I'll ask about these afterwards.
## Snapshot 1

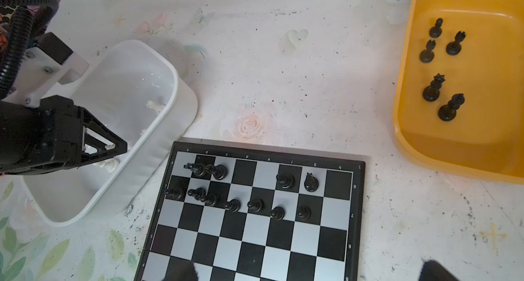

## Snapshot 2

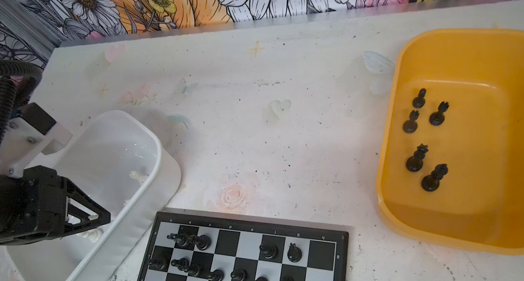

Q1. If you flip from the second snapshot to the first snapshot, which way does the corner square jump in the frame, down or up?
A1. up

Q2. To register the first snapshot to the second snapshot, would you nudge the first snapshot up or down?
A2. down

